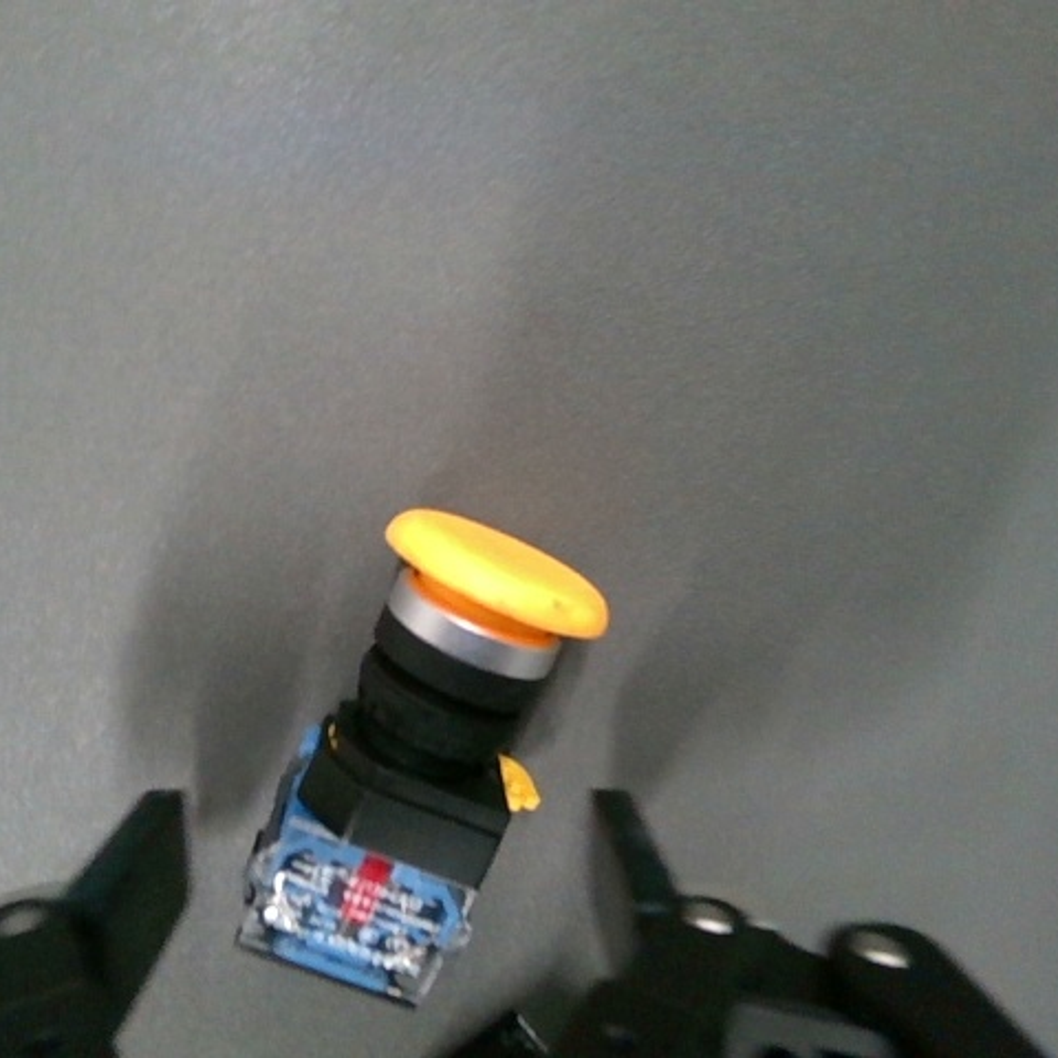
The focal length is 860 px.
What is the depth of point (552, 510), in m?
0.159
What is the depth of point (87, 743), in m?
0.160
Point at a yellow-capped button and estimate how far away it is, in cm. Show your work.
Location: (492, 578)
Edges: (386, 531), (605, 630)
Size in the image = sqrt((605 - 386)^2 + (630 - 531)^2) = 240 px
Real size ≈ 3.8 cm
Distance from the camera = focal length * real size / size in the image = 860 * 3.8 / 240 = 13.6 cm
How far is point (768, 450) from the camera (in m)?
0.160
